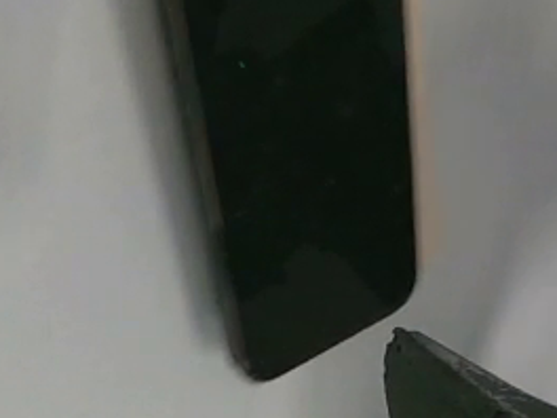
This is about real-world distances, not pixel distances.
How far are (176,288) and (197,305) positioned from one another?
0.034ft

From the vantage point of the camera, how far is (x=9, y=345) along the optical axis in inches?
8.29

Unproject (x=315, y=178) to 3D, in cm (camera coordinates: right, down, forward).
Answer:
(1.0, -0.9, 24.4)

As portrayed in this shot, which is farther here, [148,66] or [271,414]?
[271,414]

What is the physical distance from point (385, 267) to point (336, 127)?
0.184ft

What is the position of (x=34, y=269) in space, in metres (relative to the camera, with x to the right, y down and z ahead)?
(-0.064, 0.016, 0.209)

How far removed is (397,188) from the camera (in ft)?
0.88

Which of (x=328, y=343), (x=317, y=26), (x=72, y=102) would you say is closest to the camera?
(x=72, y=102)

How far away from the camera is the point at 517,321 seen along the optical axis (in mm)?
361

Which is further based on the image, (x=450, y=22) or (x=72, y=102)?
(x=450, y=22)

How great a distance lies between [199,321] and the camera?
251mm

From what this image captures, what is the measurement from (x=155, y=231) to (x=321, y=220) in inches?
2.04

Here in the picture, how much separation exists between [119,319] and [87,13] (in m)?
0.09

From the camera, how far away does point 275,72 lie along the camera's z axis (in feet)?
0.74

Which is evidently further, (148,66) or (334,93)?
(334,93)

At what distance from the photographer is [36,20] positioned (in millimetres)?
191

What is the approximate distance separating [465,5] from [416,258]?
0.08 m

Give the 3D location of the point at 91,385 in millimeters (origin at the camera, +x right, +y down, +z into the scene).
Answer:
(-54, 51, 231)

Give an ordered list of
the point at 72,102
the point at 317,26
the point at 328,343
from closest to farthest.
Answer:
the point at 72,102
the point at 317,26
the point at 328,343

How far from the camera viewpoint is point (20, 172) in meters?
0.20

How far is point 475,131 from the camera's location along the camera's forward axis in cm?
30.6

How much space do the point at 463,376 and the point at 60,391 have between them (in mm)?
138

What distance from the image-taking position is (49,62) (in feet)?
0.64
